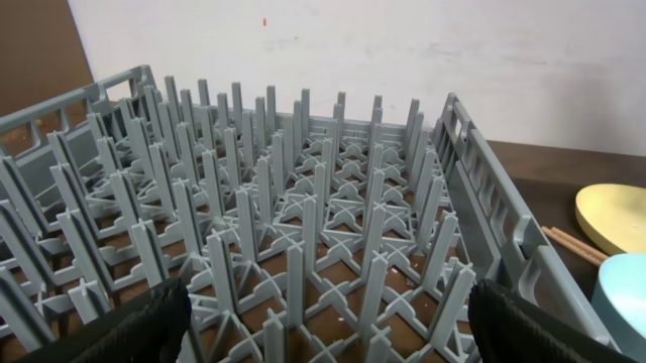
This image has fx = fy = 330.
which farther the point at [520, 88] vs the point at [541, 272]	point at [520, 88]
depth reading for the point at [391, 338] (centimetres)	24.9
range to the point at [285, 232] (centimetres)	33.2
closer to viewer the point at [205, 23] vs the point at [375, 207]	point at [375, 207]
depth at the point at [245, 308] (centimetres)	26.3
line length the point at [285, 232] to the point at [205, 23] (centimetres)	41.9
